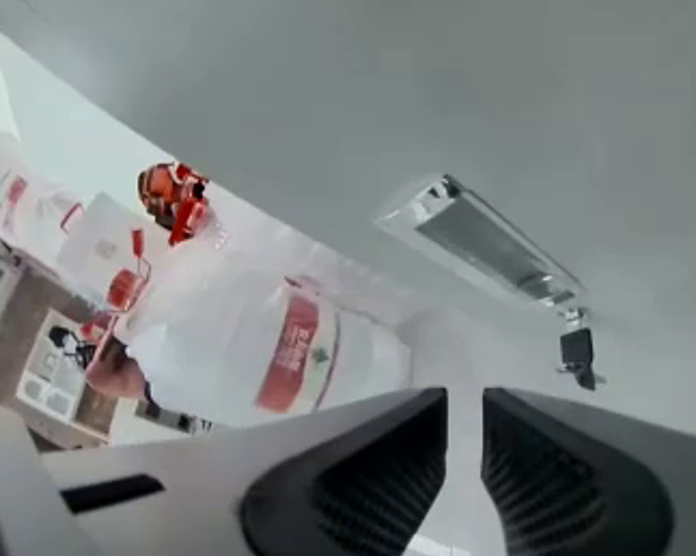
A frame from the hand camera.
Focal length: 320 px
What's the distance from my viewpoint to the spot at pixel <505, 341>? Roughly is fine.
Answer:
42 centimeters.
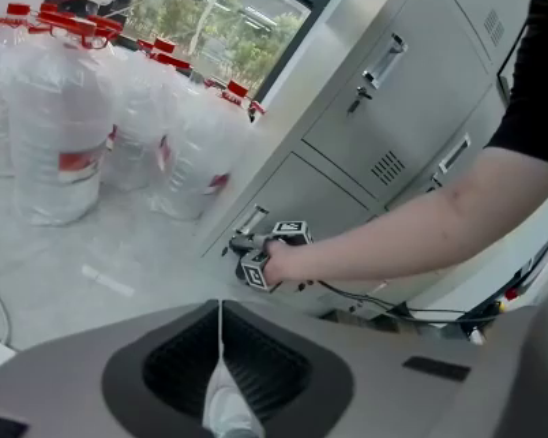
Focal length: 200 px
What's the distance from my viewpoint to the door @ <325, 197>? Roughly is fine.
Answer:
50 centimeters.
